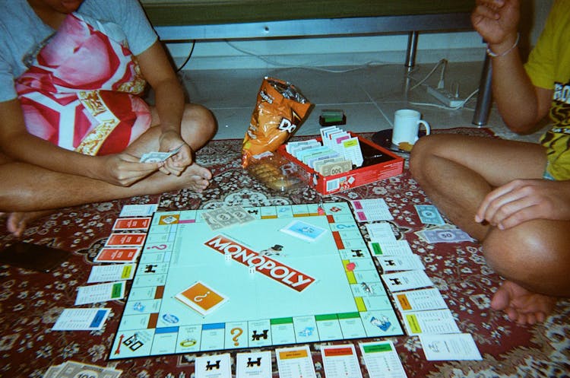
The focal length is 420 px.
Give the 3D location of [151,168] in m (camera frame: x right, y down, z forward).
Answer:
(-0.38, -0.06, 1.20)

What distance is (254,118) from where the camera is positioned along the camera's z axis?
5.20 ft

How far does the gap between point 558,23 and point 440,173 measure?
0.46 metres

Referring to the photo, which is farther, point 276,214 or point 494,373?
point 276,214

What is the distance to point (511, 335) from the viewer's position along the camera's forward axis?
0.89 meters

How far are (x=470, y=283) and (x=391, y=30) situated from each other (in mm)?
1190

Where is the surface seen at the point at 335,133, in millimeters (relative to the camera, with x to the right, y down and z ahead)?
(186, -205, 1539)

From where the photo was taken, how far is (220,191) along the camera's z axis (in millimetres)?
1445

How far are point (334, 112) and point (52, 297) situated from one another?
1.39 m

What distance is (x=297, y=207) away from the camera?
1.30 metres

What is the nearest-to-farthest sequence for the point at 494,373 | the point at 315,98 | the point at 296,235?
1. the point at 494,373
2. the point at 296,235
3. the point at 315,98

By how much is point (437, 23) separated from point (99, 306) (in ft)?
5.58

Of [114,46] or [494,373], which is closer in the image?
[494,373]

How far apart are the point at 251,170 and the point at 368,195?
0.44 metres

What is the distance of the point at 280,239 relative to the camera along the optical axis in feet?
3.79

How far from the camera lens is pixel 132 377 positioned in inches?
31.9

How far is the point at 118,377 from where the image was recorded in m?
0.81

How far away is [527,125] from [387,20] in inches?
33.1

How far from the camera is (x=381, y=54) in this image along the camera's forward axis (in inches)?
115

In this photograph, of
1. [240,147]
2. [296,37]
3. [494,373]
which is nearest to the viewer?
[494,373]

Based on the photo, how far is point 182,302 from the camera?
37.6 inches

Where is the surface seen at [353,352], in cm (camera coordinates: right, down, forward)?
(14, 33, 84)

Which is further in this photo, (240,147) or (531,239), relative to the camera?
(240,147)
